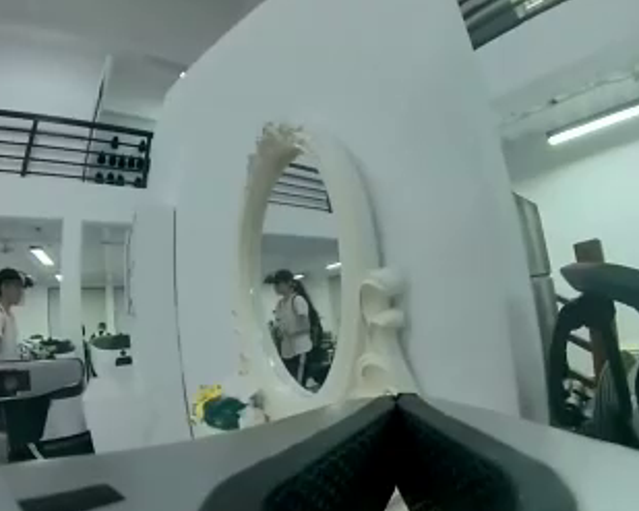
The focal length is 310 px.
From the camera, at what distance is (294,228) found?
0.80m

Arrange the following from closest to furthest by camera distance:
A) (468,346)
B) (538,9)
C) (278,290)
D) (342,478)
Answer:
(342,478) < (468,346) < (278,290) < (538,9)

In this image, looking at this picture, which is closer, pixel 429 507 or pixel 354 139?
pixel 429 507

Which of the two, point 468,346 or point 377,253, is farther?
point 377,253

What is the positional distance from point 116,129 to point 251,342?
424.3 cm

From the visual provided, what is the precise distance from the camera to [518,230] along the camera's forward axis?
39.0cm

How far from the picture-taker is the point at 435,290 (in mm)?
442

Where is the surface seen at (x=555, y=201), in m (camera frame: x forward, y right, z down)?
(2.250, 2.080, -0.483)

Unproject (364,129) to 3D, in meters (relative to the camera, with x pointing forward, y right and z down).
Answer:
(0.576, 0.082, -0.245)

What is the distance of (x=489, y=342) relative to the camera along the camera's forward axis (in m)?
0.37

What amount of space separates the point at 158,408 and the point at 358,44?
6.880ft

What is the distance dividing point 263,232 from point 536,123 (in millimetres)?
2697

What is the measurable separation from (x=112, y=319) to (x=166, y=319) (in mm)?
1238

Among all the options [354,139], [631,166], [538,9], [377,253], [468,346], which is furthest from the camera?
[631,166]

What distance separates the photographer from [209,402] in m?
0.84

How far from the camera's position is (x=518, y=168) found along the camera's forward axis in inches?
99.59

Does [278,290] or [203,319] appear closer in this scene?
[278,290]

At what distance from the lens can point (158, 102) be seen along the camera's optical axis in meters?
4.31

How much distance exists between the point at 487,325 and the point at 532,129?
112.98 inches

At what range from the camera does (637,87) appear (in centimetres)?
144.7

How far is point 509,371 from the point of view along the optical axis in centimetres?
34.4

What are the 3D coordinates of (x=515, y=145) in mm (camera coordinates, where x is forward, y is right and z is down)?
(2536, 1875, -1088)

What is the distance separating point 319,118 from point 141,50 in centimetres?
512.2
